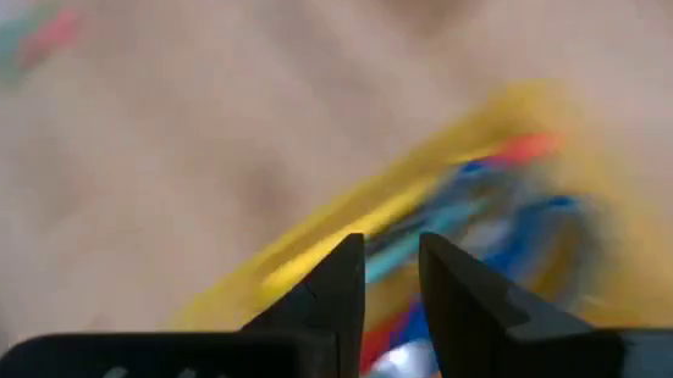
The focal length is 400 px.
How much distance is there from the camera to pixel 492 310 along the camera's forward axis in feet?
0.206

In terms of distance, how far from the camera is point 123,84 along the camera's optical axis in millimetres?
260

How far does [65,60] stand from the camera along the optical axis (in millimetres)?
279

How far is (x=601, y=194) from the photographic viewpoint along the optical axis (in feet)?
0.542

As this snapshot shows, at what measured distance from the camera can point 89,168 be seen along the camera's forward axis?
0.882ft

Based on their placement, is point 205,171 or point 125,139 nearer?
point 205,171

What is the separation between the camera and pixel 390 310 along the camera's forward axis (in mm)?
189

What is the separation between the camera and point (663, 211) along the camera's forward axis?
157 mm

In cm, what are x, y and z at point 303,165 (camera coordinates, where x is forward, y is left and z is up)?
(21.5, 1.7, 1.3)

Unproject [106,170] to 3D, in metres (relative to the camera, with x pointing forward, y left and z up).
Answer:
(0.263, 0.148, 0.012)

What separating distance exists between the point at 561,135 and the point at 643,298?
0.076m

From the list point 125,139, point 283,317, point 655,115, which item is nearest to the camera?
point 283,317

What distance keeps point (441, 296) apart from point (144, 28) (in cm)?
25.7

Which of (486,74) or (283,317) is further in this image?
(486,74)

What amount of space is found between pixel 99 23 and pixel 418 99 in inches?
8.74

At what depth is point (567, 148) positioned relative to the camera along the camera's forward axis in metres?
0.170

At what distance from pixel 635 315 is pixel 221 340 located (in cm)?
18.9

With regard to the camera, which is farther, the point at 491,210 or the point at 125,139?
the point at 125,139

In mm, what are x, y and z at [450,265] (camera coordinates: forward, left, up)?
(82, -24, -16)

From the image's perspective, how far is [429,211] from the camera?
0.602 feet

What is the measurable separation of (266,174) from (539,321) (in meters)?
0.180

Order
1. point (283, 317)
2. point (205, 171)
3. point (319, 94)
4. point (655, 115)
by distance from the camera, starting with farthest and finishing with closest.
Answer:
point (205, 171)
point (319, 94)
point (655, 115)
point (283, 317)

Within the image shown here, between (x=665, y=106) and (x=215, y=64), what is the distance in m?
0.227
